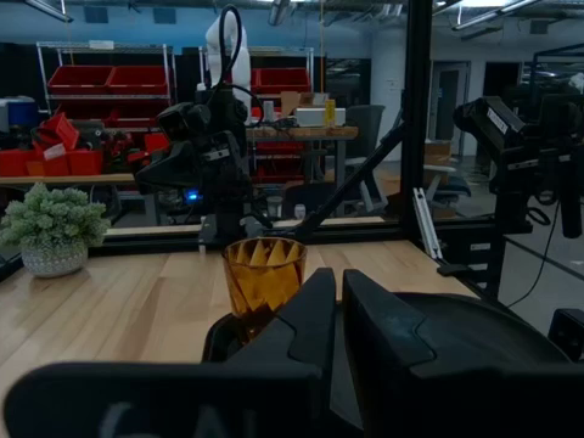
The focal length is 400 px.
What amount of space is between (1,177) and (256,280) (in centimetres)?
218.2

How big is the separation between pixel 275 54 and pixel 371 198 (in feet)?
6.830

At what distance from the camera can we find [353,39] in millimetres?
4926

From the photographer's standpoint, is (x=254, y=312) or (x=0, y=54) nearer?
(x=254, y=312)

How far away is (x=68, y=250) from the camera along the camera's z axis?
2.065 feet

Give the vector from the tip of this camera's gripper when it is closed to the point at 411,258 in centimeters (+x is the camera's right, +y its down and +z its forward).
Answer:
(20.0, 5.1, 58.8)

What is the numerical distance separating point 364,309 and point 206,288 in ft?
1.760

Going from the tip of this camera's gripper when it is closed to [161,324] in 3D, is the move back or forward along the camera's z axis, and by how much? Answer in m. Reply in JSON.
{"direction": "forward", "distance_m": 0.390}

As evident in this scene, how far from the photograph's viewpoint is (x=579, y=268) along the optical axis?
2.597m

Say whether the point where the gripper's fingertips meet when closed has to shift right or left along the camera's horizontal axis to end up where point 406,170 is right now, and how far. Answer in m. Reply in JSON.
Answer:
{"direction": "right", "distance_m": 0.210}

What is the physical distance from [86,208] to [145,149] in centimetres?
169.3

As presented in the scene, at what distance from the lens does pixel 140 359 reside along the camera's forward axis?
1.409 ft

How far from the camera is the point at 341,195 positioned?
0.776m

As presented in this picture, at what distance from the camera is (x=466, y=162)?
13.835ft

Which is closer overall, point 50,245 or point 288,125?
point 50,245

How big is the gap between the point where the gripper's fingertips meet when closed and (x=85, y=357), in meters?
0.425

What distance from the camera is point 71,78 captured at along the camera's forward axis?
3558 millimetres

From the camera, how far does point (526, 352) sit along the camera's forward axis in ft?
1.237

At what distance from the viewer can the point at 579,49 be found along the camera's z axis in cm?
445.0

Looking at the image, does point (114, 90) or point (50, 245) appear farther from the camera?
point (114, 90)

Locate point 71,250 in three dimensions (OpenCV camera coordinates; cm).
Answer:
(-34.9, 4.9, 63.4)

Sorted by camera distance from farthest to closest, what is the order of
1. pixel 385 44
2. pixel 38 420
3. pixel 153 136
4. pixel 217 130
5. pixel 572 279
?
1. pixel 385 44
2. pixel 572 279
3. pixel 153 136
4. pixel 217 130
5. pixel 38 420

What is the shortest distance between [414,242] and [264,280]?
48.6 centimetres

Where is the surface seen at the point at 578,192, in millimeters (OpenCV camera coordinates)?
(487, -45, 644)

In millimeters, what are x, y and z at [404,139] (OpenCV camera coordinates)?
(215, -152, 742)

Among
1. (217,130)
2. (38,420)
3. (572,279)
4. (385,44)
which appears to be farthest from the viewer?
(385,44)

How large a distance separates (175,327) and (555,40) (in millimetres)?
5925
